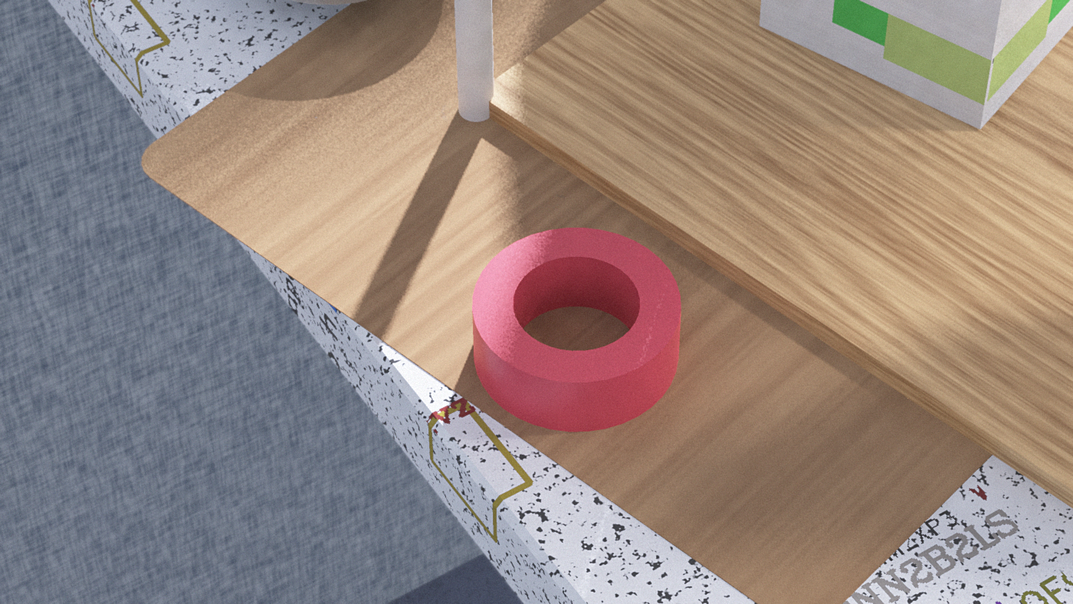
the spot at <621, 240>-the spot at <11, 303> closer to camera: The spot at <621, 240>
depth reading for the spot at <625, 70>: 73.6 cm
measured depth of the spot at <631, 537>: 63.5 cm
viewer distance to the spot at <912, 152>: 71.4 cm
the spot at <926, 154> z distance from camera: 71.3 cm
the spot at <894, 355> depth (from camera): 66.5 cm
